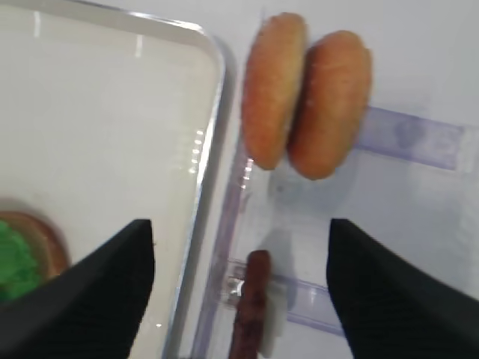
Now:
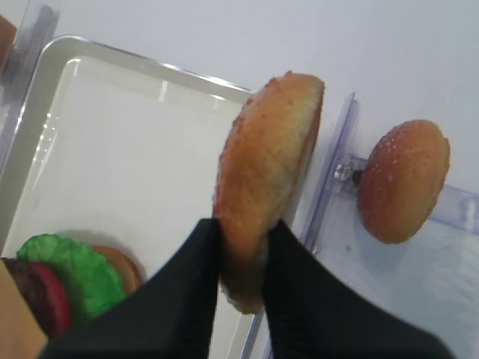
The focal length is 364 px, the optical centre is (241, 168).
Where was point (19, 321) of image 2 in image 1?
out of view
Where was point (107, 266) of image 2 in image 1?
[11, 232]
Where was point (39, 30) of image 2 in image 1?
out of view
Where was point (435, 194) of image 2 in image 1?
[356, 117]
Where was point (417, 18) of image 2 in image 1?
out of view
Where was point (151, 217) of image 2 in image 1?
[62, 174]
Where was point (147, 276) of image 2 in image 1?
[66, 239]
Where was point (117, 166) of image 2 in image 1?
[13, 118]
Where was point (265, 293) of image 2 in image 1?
on the gripper
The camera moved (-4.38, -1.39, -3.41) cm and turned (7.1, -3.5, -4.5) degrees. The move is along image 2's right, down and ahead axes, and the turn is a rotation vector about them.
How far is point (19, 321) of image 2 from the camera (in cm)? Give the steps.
Match in image 1: out of view, so can't triangulate
Depth by eye: about 28.2 cm
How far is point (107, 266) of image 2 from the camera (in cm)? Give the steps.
Match in image 1: (11, 232)
Lens distortion: small
With the camera's turn undone = (11, 232) rotated by (-7.1, 3.5, 4.5) degrees = (30, 259)
Parallax in x = 30 - 107 = -77 px
Pixels from centre = 30 - 241 = -211 px
Depth = (focal length * move right - pixels from centre * move ahead) / parallax = (364 * (-4.38) - (-211) * (-3.41)) / (-77) = (-1594.32 - 719.51) / (-77) = -2313.83 / (-77) = 30.0 cm
